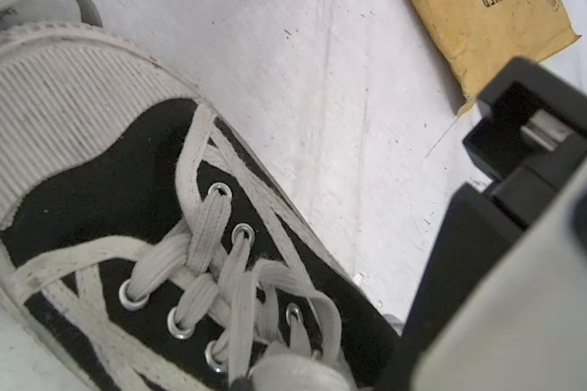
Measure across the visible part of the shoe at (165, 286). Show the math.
True size ≈ 8.3 cm
Endpoints: (74, 372), (276, 185)
Apparent size = √((276 - 74)² + (372 - 185)²) = 275 px
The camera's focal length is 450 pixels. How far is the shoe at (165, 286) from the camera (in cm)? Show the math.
Depth = focal length × true size / apparent size = 450 × 8.3 / 275 = 13.6 cm
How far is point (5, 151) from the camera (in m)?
0.12
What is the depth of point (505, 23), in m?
0.32
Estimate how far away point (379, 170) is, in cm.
25.2
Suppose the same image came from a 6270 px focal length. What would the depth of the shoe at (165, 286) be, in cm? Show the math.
Depth = focal length × true size / apparent size = 6270 × 8.3 / 275 = 189.2 cm
